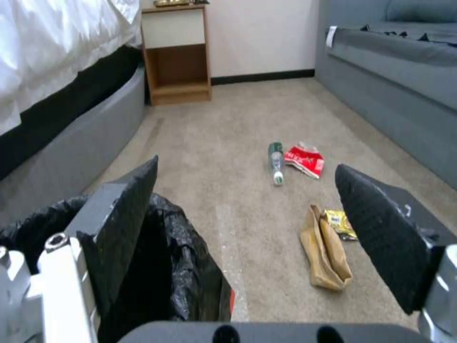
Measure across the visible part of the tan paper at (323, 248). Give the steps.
Real size ≈ 8.5 cm
Opposite edges: (306, 253), (341, 243)
Size in the image = sqrt((341 - 306)^2 + (253 - 243)^2) = 36 px
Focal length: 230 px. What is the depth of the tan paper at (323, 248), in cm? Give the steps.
Depth = focal length * real size / size in the image = 230 * 8.5 / 36 = 54.3 cm
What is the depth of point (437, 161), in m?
0.781
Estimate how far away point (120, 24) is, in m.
1.101
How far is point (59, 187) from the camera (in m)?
0.736
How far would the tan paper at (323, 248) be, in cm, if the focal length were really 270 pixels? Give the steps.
Depth = focal length * real size / size in the image = 270 * 8.5 / 36 = 63.8 cm
